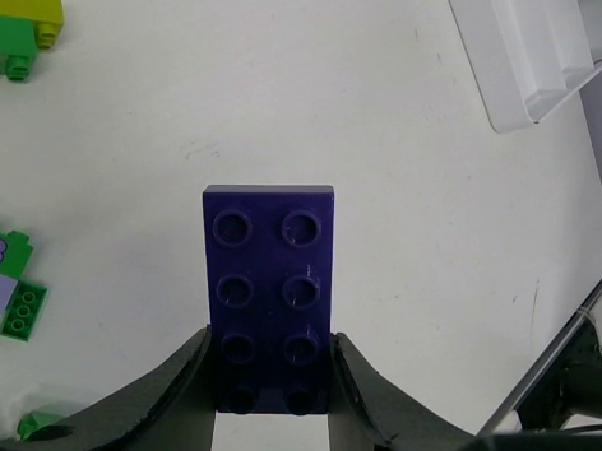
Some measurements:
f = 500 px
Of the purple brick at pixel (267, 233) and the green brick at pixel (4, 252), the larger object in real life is the purple brick.
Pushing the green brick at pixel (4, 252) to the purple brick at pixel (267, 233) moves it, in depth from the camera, closer
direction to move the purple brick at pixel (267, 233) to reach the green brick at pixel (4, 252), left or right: left
